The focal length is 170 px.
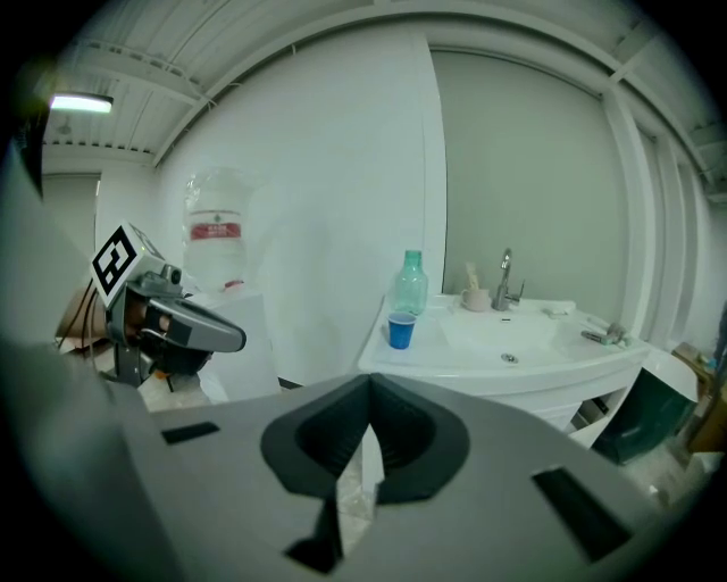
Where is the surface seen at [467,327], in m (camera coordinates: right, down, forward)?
(0.385, 0.152, 0.604)

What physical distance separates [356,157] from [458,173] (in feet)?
1.693

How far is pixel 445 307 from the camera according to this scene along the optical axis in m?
0.709

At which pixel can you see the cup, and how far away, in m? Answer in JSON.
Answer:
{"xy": [401, 331], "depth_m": 0.388}

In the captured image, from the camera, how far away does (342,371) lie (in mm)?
974

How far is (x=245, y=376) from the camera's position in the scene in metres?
0.592

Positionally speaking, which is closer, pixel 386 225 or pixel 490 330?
pixel 490 330

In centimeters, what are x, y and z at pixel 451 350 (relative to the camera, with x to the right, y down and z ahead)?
(21.5, 16.0, 40.4)

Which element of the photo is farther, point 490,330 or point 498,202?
point 498,202

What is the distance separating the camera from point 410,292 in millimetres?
630

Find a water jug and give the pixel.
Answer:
(216,233)

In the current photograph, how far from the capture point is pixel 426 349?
1.343ft

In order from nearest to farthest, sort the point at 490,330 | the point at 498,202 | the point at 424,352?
1. the point at 424,352
2. the point at 490,330
3. the point at 498,202

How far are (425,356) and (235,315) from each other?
670 mm

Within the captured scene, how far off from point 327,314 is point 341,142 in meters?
0.910

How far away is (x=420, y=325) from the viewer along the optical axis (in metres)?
0.555

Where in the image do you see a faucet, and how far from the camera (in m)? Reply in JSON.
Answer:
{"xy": [502, 280], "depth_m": 0.610}

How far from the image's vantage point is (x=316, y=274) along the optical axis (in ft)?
2.909

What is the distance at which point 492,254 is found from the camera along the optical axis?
748 millimetres

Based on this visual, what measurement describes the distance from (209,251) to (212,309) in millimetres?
209
